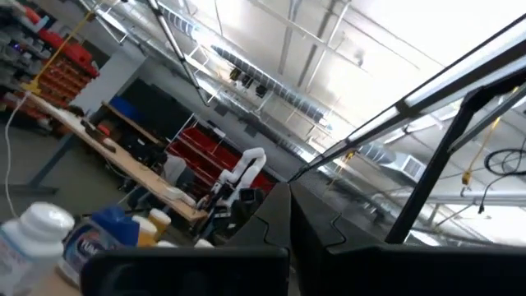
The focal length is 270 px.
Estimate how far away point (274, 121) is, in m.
4.334
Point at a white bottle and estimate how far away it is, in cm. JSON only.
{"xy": [34, 233], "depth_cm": 23.1}
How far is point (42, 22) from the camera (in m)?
3.131
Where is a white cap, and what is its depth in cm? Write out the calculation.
Position in the image: (146, 226)
Edges: (133, 216), (154, 233)
Apparent size = √((154 - 133)² + (233 - 216)²) = 27 px
True size ≈ 4.6 cm
Distance = focal length · true size / apparent size = 270 · 4.6 / 27 = 46.0 cm
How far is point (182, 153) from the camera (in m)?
4.257
